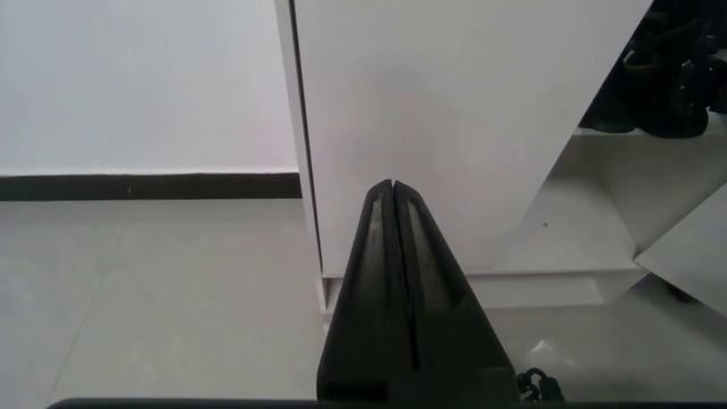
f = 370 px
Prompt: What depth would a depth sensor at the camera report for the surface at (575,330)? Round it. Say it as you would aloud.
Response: Fifty-four centimetres.

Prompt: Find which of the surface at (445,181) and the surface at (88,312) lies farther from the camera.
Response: The surface at (88,312).

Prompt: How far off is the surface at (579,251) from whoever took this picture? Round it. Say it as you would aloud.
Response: Forty-seven centimetres.

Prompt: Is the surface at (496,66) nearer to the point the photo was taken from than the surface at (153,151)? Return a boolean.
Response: True

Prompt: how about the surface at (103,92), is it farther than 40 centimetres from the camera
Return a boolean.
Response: True

